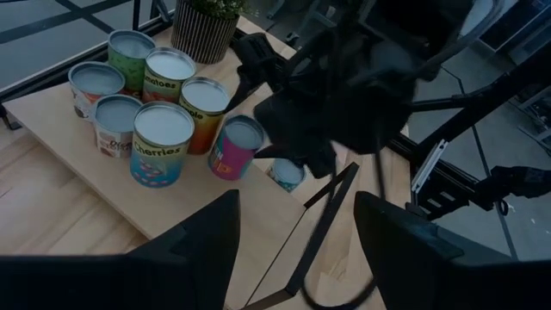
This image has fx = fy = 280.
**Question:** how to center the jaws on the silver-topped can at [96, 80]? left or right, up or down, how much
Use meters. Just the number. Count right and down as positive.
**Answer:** (-0.254, -0.026)

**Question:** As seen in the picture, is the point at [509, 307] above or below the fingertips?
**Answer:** below

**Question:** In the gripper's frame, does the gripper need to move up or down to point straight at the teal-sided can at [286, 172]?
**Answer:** down

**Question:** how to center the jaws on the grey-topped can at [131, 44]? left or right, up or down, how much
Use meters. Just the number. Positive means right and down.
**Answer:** (-0.224, -0.073)

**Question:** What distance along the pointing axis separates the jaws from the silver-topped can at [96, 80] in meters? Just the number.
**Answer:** 0.287

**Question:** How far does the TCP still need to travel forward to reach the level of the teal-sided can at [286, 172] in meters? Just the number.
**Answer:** 0.355

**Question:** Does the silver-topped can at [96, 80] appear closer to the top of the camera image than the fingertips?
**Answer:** yes

